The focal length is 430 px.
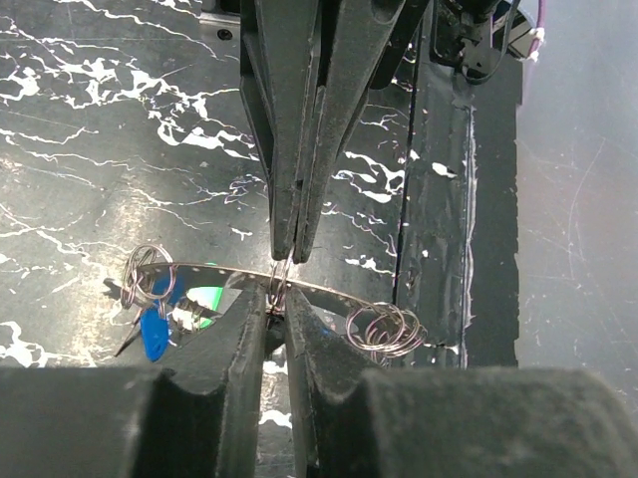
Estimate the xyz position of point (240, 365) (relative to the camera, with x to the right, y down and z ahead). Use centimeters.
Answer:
(-1.5, 2.4, 8.0)

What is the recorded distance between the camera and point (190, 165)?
0.331 metres

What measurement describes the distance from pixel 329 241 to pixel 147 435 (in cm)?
31.9

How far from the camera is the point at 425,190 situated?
409 mm

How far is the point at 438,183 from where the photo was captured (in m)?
0.417

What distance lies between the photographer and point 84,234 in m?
0.286

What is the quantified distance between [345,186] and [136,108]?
0.183 m

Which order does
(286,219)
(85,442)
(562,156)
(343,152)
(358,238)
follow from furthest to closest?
(562,156), (343,152), (358,238), (286,219), (85,442)

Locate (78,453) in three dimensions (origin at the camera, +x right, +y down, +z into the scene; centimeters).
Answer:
(-1.7, 1.5, 2.8)

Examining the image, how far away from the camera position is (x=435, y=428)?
0.032 metres

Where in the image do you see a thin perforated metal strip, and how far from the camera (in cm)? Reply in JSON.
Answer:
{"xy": [334, 296], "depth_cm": 33.5}

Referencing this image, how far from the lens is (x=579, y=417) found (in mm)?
33

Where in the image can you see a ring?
[146,278]

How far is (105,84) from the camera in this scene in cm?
32.6

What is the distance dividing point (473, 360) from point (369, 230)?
5.37 inches

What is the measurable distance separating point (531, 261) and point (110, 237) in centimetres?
37.1

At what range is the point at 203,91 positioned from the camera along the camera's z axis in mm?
356

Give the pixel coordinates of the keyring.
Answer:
(279, 280)

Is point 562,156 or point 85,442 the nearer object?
point 85,442

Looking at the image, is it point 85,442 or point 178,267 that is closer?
point 85,442
